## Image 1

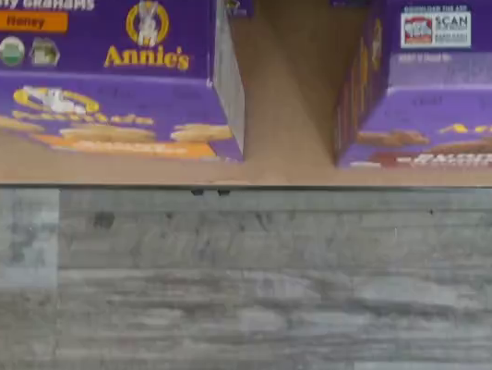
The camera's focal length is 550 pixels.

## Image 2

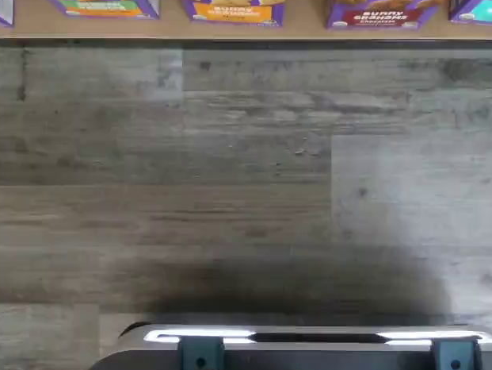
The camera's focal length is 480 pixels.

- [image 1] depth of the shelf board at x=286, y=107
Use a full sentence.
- The range from the camera to the shelf board at x=286, y=107 is 16.1 in.
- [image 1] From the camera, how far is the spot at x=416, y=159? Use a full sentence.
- Looking through the camera, the spot at x=416, y=159 is about 13.5 in away.
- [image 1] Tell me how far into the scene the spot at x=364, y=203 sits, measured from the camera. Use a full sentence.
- The camera depth at the spot at x=364, y=203 is 18.3 in.
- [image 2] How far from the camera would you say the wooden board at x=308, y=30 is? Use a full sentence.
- The depth of the wooden board at x=308, y=30 is 28.6 in.
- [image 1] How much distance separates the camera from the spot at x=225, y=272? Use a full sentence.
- The spot at x=225, y=272 is at a depth of 18.3 in.
